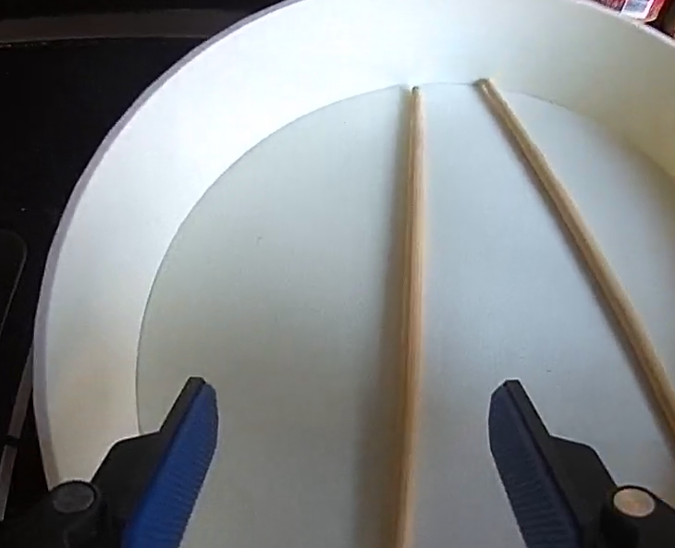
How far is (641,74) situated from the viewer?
216 mm

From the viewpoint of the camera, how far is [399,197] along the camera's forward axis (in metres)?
0.225

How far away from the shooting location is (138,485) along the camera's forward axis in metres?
0.082

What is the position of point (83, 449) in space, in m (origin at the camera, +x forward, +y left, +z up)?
(0.139, 0.069, -0.049)

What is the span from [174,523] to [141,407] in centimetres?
10.6

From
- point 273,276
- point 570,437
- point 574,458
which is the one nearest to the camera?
point 574,458

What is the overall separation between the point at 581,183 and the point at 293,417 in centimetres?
15.7

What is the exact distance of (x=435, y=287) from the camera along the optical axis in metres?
0.208

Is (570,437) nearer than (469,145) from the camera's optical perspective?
Yes

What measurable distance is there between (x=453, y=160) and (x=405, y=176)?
0.076ft

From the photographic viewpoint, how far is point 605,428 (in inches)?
7.20

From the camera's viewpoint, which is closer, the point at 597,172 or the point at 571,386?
the point at 571,386

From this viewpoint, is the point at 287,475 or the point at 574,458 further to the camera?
the point at 287,475

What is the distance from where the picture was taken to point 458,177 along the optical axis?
0.230 m

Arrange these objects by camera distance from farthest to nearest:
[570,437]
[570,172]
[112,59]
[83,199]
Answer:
[112,59]
[570,172]
[570,437]
[83,199]

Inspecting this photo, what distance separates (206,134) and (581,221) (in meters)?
0.154

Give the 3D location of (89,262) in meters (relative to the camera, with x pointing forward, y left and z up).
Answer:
(0.162, 0.076, 0.003)

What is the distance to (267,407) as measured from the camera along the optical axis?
18.7 centimetres

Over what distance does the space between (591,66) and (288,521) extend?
0.740ft

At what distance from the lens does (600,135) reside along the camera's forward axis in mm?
243

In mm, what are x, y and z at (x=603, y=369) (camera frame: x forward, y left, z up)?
(193, -99, -37)

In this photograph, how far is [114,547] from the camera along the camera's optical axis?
0.072 m

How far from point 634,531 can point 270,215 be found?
178 millimetres
